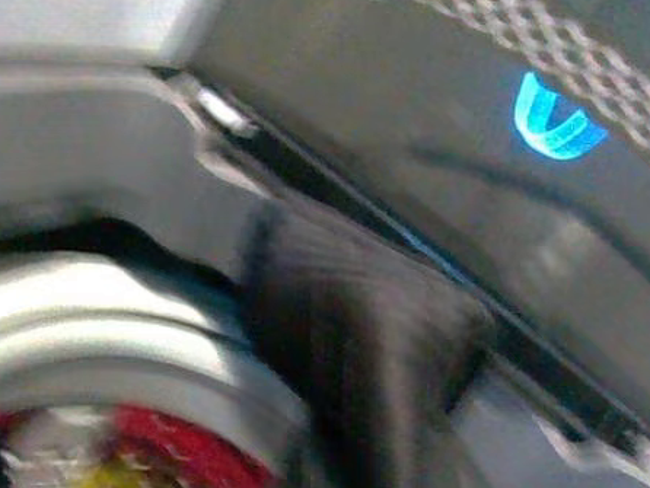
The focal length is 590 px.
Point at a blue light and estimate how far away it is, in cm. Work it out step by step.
Position in the image: (553, 120)
Endpoints: (515, 99), (587, 150)
Size in the image = √((587 − 515)² + (150 − 99)²) = 88 px
Actual size ≈ 5.0 cm
Distance from the camera = focal length × actual size / size in the image = 590 × 5.0 / 88 = 33.5 cm
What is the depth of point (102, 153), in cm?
32.7
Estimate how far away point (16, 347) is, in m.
0.344
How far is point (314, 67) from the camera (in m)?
0.374
